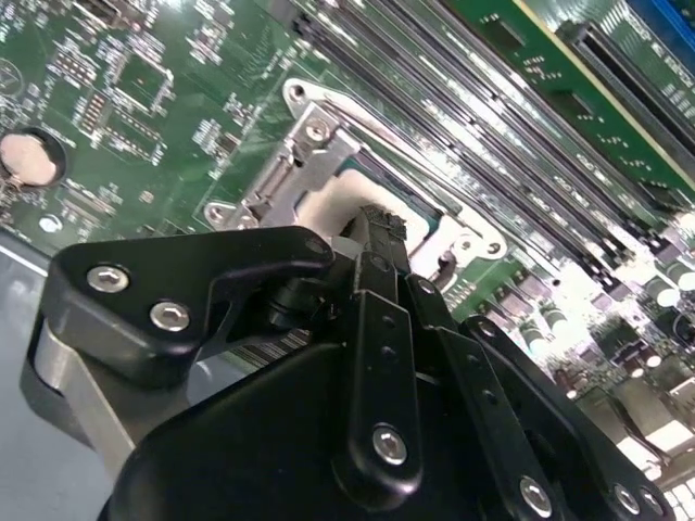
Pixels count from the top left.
Prompt: distance camera the spot at pixel (x=678, y=265)
[cm] Write numbers in words.
Response: Seventeen centimetres

Prompt: Distance of the spot at pixel (x=678, y=265) relative to the spot at pixel (x=556, y=139)? [cm] Write numbers in words.
Response: Eight centimetres

Prompt: What's the z-distance of the spot at pixel (x=307, y=189) from the camera? [cm] Write numbers in words.
Response: Fifteen centimetres

Prompt: What is the range offset of the spot at pixel (x=556, y=139) behind the spot at pixel (x=299, y=327)? [cm] Write numbers in words.
Response: Four centimetres

Prompt: is the spot at pixel (x=613, y=38) further away than 30 centimetres from cam
Write 1 for yes and 0 for no.
Response: 0

Prompt: What's the z-distance of the spot at pixel (x=368, y=385) from the camera? [cm] Write numbers in words.
Response: Seven centimetres

